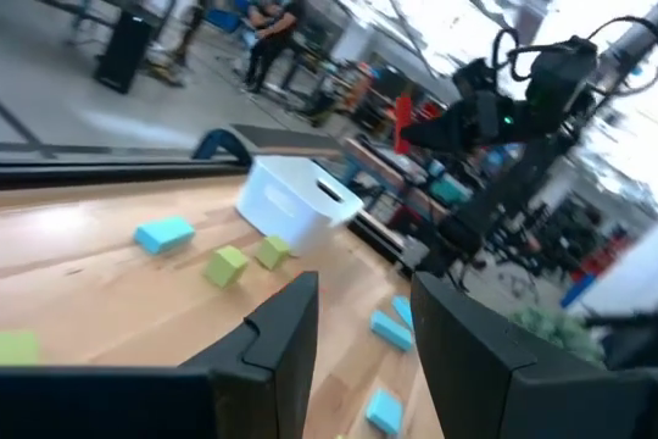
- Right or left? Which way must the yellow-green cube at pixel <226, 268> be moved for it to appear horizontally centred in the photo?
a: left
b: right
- b
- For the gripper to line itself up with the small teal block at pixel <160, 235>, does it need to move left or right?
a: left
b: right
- a
